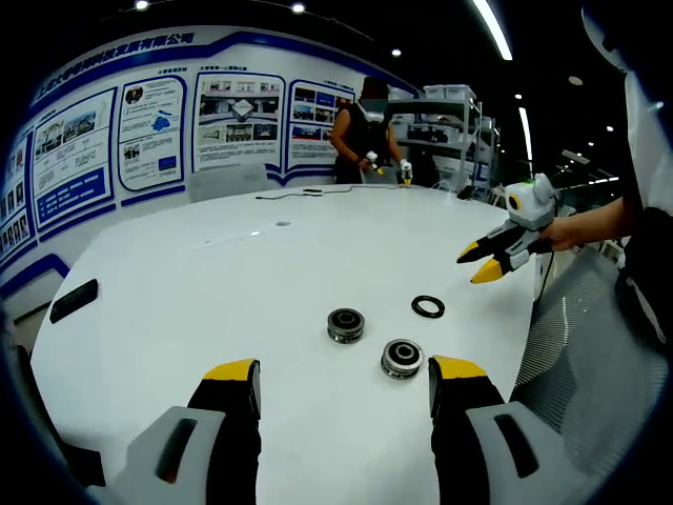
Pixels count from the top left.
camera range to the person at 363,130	141 cm.
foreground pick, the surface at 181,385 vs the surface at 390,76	The surface at 181,385.
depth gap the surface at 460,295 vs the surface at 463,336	8 cm.
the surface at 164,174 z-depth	143 cm.
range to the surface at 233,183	100 cm.
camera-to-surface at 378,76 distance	240 cm.
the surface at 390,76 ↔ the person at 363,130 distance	227 cm.
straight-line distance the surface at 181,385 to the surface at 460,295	40 cm.
